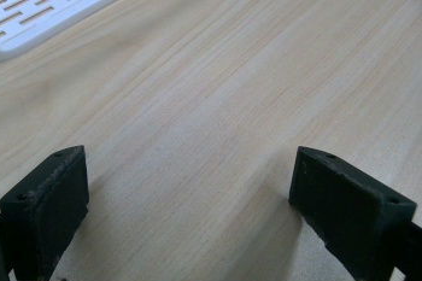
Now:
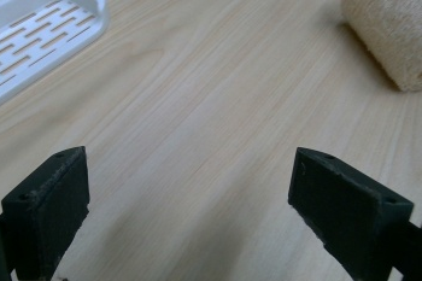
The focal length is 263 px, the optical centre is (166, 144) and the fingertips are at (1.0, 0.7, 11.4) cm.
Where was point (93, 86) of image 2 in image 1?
[161, 15]
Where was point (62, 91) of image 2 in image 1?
[129, 17]
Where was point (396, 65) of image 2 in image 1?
out of view
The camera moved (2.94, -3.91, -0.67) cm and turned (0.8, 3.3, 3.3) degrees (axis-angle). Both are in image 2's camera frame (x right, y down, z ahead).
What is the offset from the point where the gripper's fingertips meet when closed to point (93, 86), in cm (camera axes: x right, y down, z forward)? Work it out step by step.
Match in image 1: (161, 15)
Lens distortion: small
Without the rotation = (161, 15) rotated by (-0.8, -3.3, -3.3) degrees = (139, 20)
Shift in y = 20 - 86 = -66 px
Pixels from centre = 20 - 144 = -124 px
Depth = (focal length × move down - pixels from centre × move ahead) / shift = (263 × (-3.91) - (-124) × (-0.67)) / (-66) = (-1028.33 - 83.08) / (-66) = -1111.41 / (-66) = 16.8 cm
Right of the camera = (x - centre x) × depth / focal length = (93 - 166) × 16.8 / 263 = -4.7 cm
Down from the camera = (y - centre y) × depth / focal length = (86 - 144) × 16.8 / 263 = -3.7 cm
Offset = (right, down, depth) - fingertips = (-4.7, -3.7, 16.8) - (1.0, 0.7, 11.4) = (-5.7, -4.4, 5.4) cm
Between the fingers? no
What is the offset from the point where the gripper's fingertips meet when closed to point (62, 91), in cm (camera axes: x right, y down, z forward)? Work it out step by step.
Match in image 1: (129, 17)
Lens distortion: small
Without the rotation = (129, 17) rotated by (-0.8, -3.3, -3.3) degrees = (107, 23)
Shift in y = 23 - 91 = -68 px
Pixels from centre = 23 - 144 = -121 px
Depth = (focal length × move down - pixels from centre × move ahead) / shift = (263 × (-3.91) - (-121) × (-0.67)) / (-68) = (-1028.33 - 81.07) / (-68) = -1109.4 / (-68) = 16.3 cm
Right of the camera = (x - centre x) × depth / focal length = (62 - 166) × 16.3 / 263 = -6.4 cm
Down from the camera = (y - centre y) × depth / focal length = (91 - 144) × 16.3 / 263 = -3.3 cm
Offset = (right, down, depth) - fingertips = (-6.4, -3.3, 16.3) - (1.0, 0.7, 11.4) = (-7.4, -4.0, 4.9) cm
Between the fingers? no
